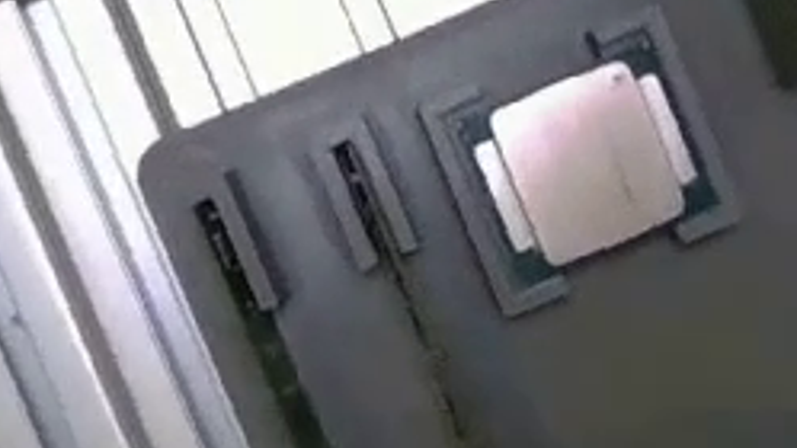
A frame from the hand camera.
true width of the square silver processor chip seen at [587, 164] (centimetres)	5
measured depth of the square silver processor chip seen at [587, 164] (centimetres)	31
